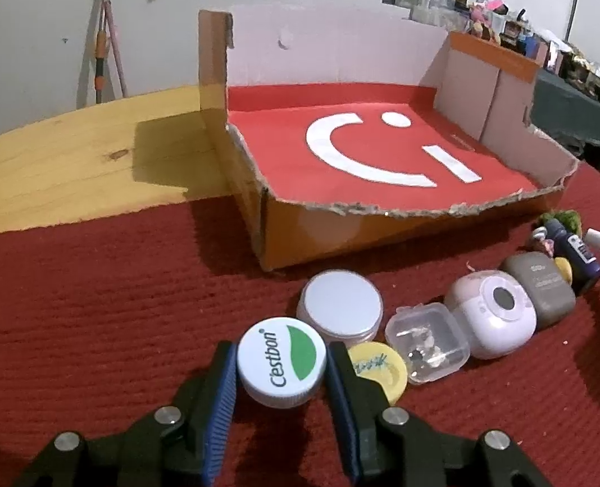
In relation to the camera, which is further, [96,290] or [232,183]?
[232,183]

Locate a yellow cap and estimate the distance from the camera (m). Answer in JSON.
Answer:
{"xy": [379, 369], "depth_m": 0.129}

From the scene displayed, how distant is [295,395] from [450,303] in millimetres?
91

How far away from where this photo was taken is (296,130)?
296 mm

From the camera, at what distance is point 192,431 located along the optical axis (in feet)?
0.223

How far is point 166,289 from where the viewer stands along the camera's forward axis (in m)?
0.163

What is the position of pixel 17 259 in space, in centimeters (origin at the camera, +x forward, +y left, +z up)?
(16.5, 18.0, -0.7)

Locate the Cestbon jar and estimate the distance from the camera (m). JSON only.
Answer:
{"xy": [282, 369], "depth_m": 0.109}

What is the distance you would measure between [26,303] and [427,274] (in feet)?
0.748

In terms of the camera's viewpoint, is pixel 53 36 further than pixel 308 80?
Yes

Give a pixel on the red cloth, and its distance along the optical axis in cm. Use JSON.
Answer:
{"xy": [56, 313], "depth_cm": 14.3}

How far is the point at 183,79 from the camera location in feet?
3.822

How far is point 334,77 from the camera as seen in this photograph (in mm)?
325

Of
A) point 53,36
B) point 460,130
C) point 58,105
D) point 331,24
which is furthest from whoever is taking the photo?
point 58,105

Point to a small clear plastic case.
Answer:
[427, 341]

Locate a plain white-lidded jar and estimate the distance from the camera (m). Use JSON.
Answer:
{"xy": [341, 308], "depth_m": 0.151}

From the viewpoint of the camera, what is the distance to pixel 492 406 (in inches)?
5.11

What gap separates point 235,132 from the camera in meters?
0.186

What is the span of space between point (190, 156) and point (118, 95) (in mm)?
1127

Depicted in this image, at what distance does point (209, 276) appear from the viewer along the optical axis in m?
0.172

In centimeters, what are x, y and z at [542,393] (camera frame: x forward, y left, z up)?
(13.3, -12.7, -7.4)

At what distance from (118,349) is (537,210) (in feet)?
1.019

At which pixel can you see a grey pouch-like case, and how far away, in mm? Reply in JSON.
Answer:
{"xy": [540, 287], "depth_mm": 161}
